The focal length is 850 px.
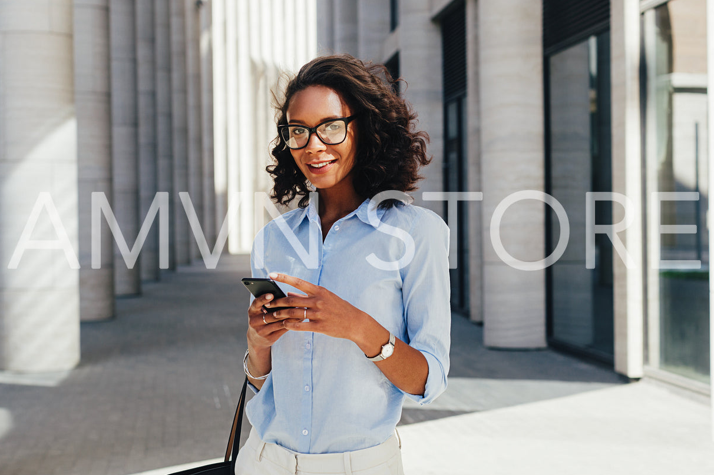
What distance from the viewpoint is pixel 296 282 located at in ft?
5.52

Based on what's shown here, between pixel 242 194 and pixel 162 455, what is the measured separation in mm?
43237

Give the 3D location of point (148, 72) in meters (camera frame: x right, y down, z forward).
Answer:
(-6.63, -5.25, 27.12)

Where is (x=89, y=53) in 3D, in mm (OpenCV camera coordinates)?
(-5013, -3459, 16052)

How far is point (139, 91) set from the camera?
2711cm

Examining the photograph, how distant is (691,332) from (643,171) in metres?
1.90

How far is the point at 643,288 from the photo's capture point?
370 inches

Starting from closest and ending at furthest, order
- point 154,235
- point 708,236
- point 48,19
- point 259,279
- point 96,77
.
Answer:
point 259,279, point 708,236, point 48,19, point 96,77, point 154,235

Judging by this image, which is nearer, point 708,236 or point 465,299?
point 708,236

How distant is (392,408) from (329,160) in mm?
607

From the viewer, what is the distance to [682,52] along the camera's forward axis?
873cm

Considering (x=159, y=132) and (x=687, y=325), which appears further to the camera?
(x=159, y=132)

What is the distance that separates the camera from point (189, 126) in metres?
39.9

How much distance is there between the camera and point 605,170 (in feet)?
34.7

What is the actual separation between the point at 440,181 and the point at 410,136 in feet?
48.9

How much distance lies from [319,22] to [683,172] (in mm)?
24066

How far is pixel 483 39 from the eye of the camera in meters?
12.1

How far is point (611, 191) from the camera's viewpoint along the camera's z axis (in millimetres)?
10371

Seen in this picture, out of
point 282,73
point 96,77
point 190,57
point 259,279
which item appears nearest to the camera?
point 259,279

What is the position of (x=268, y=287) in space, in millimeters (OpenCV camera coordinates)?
(-178, 101, 1722)

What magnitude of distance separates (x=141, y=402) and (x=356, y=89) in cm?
758

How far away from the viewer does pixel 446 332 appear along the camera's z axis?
1.96 meters

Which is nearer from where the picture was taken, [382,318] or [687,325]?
[382,318]
